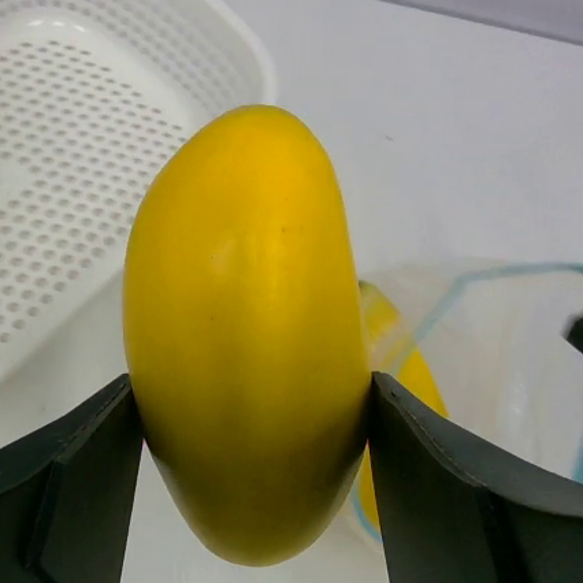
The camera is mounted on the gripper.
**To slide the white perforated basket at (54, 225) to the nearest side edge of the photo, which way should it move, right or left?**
left

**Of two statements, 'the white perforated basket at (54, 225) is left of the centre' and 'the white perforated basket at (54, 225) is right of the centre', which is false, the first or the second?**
the second

